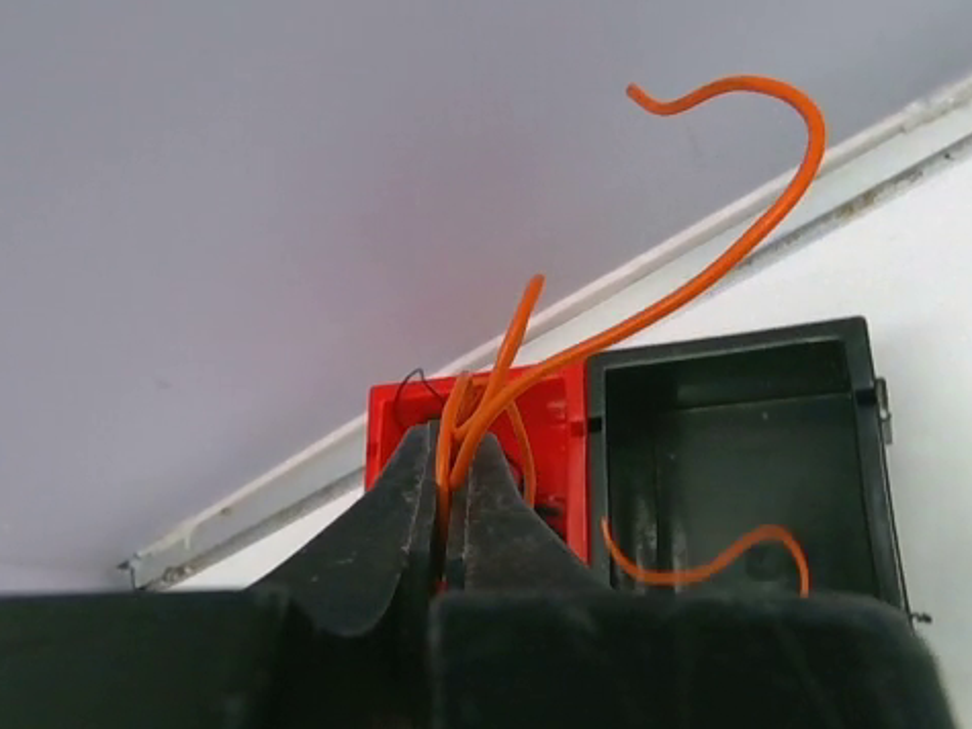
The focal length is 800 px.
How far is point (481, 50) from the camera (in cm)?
30.1
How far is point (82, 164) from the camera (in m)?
0.288
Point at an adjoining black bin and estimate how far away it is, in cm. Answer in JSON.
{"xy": [723, 437], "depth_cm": 40.4}
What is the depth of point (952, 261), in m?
0.382
